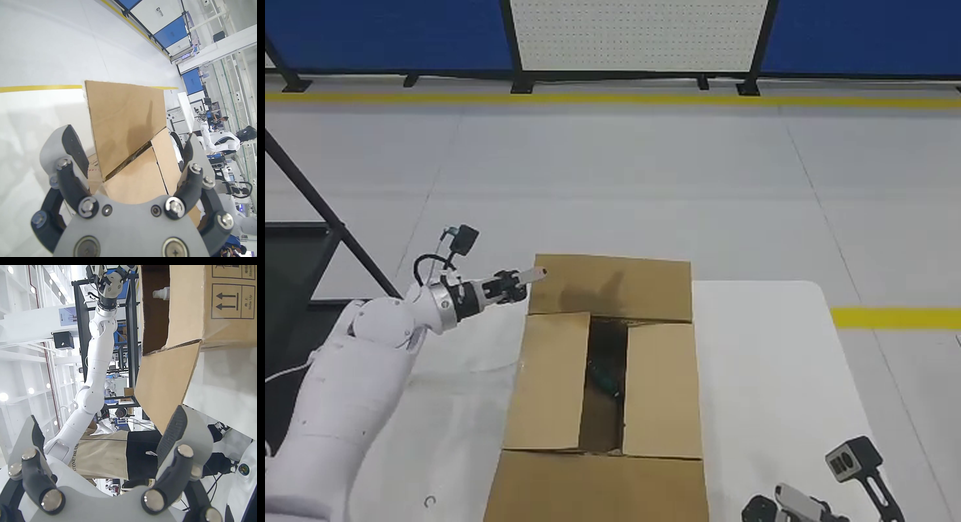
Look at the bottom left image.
| dist the white bottle at 161,293 to the spot at 25,290 (cm) | 544.1 |
| dist the spot at 5,377 to the spot at 161,470 (cm) | 454.8 |
| dist the spot at 195,478 to the spot at 58,401 (cm) | 582.1 |
| dist the spot at 51,485 to the spot at 235,413 (cm) | 36.4 |
| the white bottle at 161,293 camera distance (cm) | 32.1 |
| additional distance the spot at 58,401 beyond the spot at 235,413 (cm) | 481.7 |
| distance from camera to the spot at 195,478 (cm) | 7.6 |
| viewer distance to the spot at 51,485 (cm) | 5.8 |
